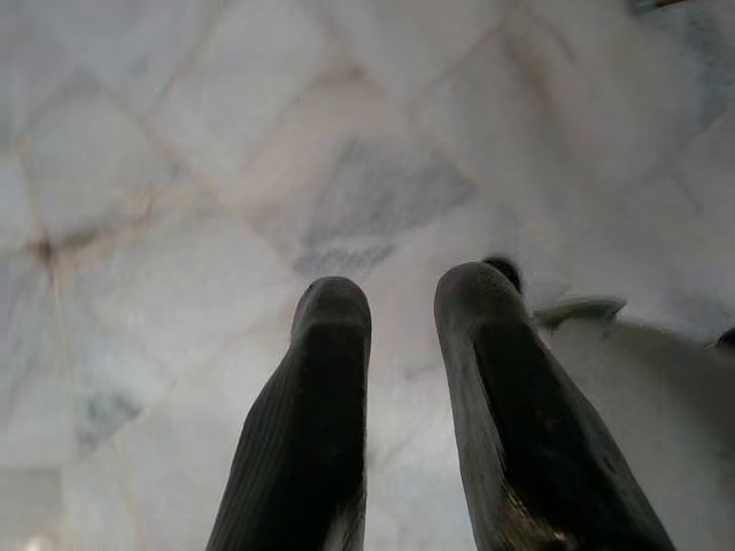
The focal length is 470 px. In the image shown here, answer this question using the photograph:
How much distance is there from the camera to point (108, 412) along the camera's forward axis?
2.252ft

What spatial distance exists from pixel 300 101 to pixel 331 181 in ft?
0.379

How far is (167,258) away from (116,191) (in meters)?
0.119

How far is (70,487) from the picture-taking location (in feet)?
2.296

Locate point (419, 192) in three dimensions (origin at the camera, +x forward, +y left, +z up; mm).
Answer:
(631, -67, 108)

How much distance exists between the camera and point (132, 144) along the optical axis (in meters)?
0.658

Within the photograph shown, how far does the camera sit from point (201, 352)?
670mm

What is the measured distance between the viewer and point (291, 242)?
0.649 meters

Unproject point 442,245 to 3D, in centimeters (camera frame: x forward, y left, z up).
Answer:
(63.3, -9.8, 3.8)

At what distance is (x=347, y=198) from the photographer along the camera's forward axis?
2.095ft

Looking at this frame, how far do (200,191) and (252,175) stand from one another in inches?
3.02

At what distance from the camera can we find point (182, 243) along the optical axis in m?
0.662

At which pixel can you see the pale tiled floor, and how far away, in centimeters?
[172,148], 65.3 centimeters

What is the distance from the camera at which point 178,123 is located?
2.134ft

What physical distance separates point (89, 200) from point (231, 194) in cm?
20.8
